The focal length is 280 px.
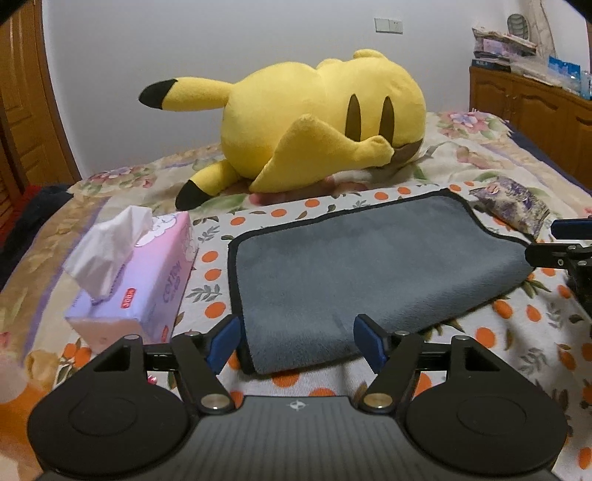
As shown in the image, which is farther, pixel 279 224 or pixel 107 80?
pixel 107 80

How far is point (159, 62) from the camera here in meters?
1.05

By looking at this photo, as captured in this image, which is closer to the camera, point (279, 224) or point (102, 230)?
point (102, 230)

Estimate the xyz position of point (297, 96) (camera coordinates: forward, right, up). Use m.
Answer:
(0.386, -0.002, 0.255)

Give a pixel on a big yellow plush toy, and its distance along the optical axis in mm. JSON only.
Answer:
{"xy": [307, 122], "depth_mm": 328}

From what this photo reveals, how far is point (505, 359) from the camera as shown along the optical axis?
0.543ft

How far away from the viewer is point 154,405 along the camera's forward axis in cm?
5.3

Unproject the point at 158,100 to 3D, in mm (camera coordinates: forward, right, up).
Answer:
(369, -238, 265)

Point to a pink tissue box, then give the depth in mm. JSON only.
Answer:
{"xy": [137, 281], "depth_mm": 202}

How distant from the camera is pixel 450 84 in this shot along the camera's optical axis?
4.280 ft

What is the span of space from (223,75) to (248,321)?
4.715 ft

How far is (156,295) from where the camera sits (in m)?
0.21

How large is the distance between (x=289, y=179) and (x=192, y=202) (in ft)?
0.63

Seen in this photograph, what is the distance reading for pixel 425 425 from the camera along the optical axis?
1.88 inches

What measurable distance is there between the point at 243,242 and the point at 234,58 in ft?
4.36

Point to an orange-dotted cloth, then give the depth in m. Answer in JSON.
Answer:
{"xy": [518, 333], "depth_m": 0.179}

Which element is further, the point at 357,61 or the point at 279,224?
the point at 357,61

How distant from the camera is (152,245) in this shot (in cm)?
24.1

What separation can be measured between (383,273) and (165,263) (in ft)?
0.65

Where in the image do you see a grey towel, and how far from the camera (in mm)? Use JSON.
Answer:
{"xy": [355, 259], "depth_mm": 264}

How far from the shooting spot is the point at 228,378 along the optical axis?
0.627 ft
